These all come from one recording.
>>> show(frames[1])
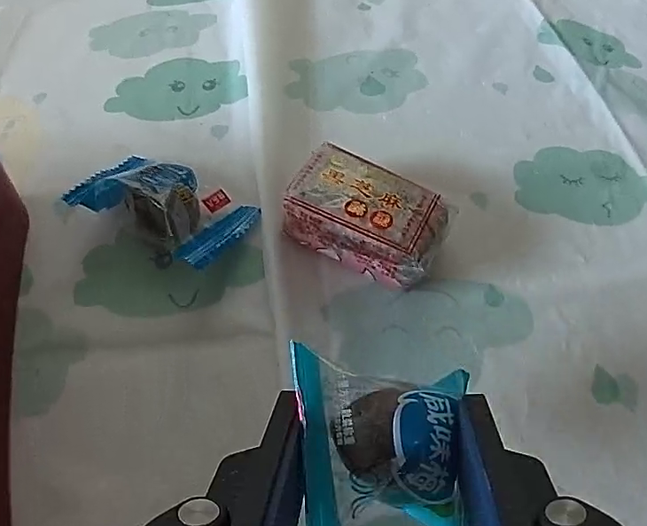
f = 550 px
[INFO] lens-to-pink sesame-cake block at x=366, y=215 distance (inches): 6.7
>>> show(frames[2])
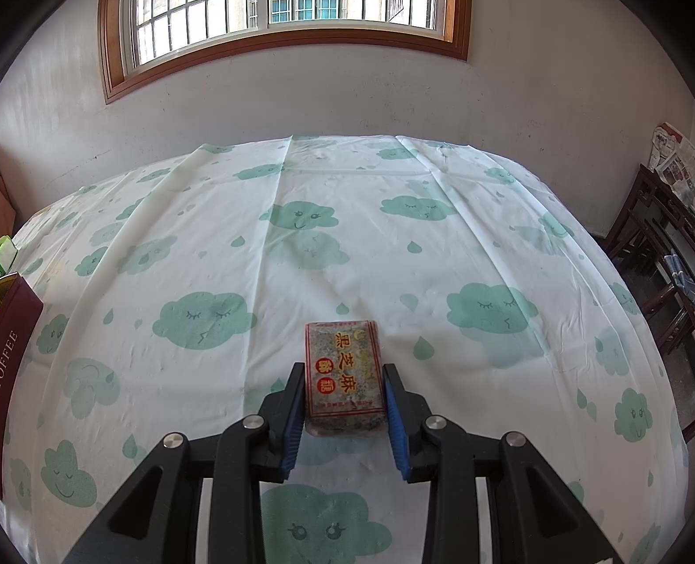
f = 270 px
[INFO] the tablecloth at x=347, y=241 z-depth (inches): 8.0
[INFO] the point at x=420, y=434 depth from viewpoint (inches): 2.7
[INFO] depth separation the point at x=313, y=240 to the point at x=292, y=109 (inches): 26.8
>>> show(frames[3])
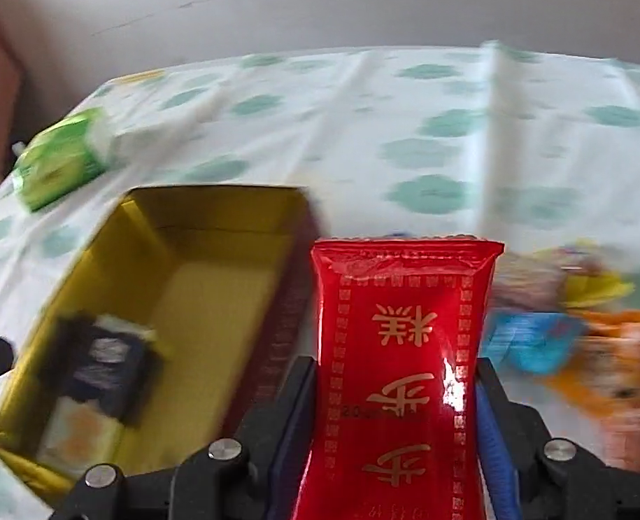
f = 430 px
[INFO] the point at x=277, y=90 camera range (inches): 19.6
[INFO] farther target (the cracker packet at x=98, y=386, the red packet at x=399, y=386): cracker packet
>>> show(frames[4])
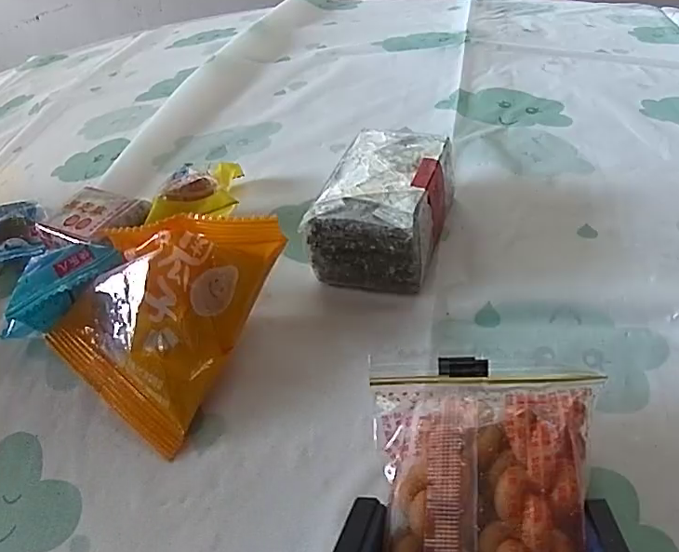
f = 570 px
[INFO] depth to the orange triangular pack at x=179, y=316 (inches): 6.3
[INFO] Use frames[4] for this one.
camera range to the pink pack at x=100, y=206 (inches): 8.5
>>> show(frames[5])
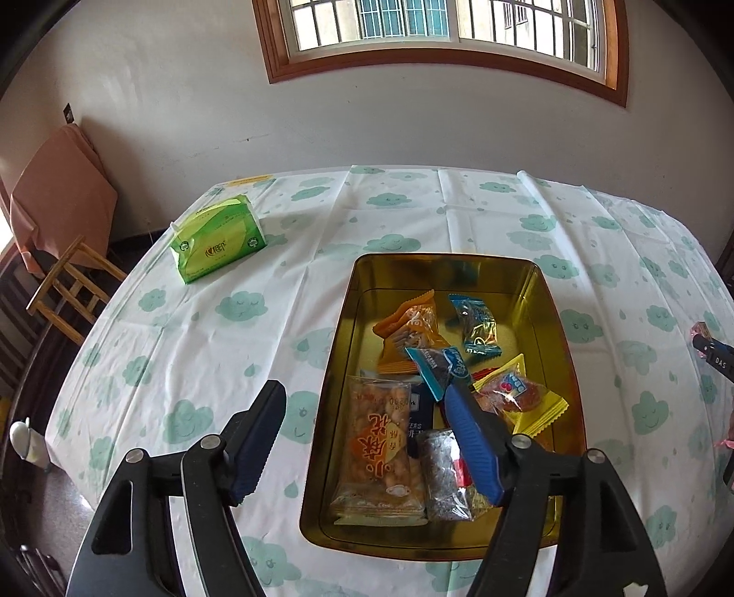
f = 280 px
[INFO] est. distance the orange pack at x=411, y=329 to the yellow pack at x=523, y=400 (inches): 4.1
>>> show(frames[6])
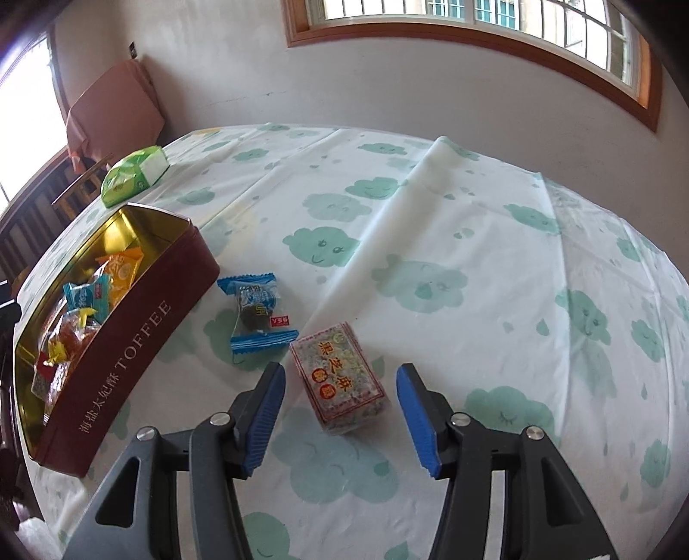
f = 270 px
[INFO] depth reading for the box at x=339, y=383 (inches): 4.6
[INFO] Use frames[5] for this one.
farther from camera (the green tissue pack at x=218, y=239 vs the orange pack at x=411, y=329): green tissue pack
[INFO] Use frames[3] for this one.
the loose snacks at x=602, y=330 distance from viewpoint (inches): 7.2
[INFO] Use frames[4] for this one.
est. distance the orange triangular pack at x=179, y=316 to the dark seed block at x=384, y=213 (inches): 2.6
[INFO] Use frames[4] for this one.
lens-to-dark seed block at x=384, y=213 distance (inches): 6.7
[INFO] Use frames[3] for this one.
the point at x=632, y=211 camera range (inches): 10.1
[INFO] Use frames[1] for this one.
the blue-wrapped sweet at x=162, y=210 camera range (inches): 6.8
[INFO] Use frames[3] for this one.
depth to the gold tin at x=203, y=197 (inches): 12.5
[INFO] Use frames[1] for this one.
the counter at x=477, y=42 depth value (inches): 10.5
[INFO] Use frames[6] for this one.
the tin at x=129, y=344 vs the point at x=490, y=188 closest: tin at x=129, y=344
